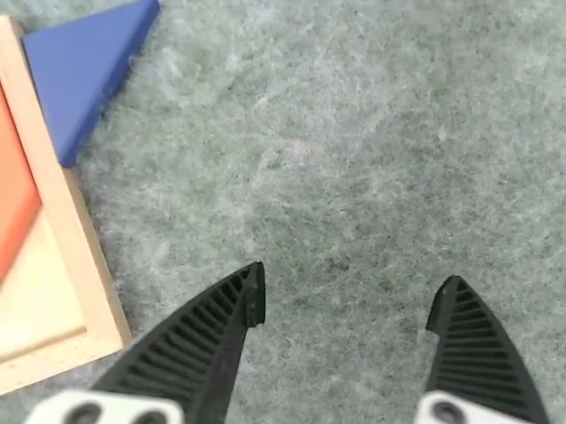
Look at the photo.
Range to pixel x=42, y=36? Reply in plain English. Looking through the camera, pixel x=42, y=36 is about 143 mm away.
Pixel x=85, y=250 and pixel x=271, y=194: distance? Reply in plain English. The 3D distance between pixel x=85, y=250 and pixel x=271, y=194 comes to 68 mm.
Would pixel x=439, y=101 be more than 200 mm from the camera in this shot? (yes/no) No.
